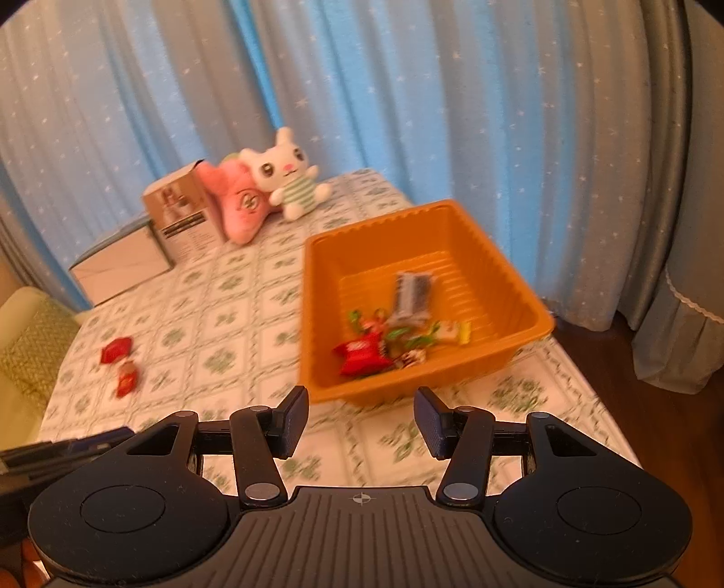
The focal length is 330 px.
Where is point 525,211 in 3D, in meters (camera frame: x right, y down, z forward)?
(0.524, -0.321, 0.955)

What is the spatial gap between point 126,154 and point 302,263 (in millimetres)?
815

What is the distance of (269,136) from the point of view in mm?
759

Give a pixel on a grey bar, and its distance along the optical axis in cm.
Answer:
(412, 294), 38.2 cm

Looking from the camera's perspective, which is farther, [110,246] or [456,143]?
[456,143]

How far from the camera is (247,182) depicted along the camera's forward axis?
2.135 feet

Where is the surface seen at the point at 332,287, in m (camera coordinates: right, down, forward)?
(-0.036, -0.033, 0.440)

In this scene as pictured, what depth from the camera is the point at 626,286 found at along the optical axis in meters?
1.040

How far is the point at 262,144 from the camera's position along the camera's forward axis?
2.493ft

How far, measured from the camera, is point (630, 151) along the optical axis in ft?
2.188

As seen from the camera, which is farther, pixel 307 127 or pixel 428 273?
pixel 307 127

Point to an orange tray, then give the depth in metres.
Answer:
(498,272), 0.321 metres

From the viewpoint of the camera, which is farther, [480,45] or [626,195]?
[626,195]

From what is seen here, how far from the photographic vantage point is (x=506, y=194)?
0.873 m

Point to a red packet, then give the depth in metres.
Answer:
[362, 358], 0.296 metres

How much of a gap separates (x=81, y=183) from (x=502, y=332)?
135.4 centimetres

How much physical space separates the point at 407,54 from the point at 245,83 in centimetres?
40.7

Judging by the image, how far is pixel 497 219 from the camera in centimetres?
92.1

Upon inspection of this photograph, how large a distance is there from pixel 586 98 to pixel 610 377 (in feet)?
3.154

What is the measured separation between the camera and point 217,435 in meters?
0.085
